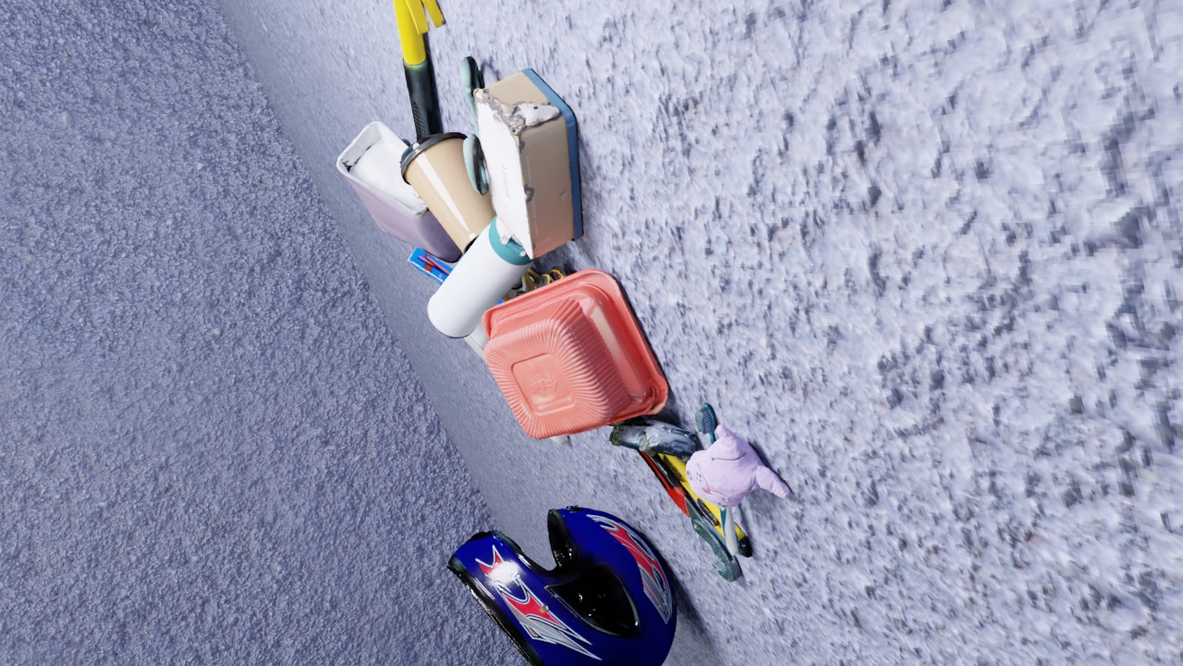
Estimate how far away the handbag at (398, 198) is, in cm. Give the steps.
Edge pixels: (361, 129), (456, 260)
True size across the view ≈ 22.1 cm
Apparent size = √((456 - 361)² + (260 - 129)²) = 162 px
Focal length ≈ 850 px
Distance = focal length × true size / apparent size = 850 × 22.1 / 162 = 116.0 cm
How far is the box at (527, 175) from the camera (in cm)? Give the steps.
Edge pixels: (516, 73), (550, 251)
True size across the view ≈ 17.0 cm
Apparent size = √((550 - 516)² + (251 - 73)²) = 181 px
Distance = focal length × true size / apparent size = 850 × 17.0 / 181 = 79.8 cm
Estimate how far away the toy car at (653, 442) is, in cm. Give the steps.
Edge pixels: (611, 431), (699, 447)
True size across the view ≈ 9.3 cm
Apparent size = √((699 - 611)² + (447 - 431)²) = 89 px
Distance = focal length × true size / apparent size = 850 × 9.3 / 89 = 88.8 cm
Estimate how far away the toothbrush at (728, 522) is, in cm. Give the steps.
Edge pixels: (702, 403), (735, 555)
True size across the view ≈ 15.1 cm
Apparent size = √((735 - 702)² + (555 - 403)²) = 156 px
Distance = focal length × true size / apparent size = 850 × 15.1 / 156 = 82.3 cm
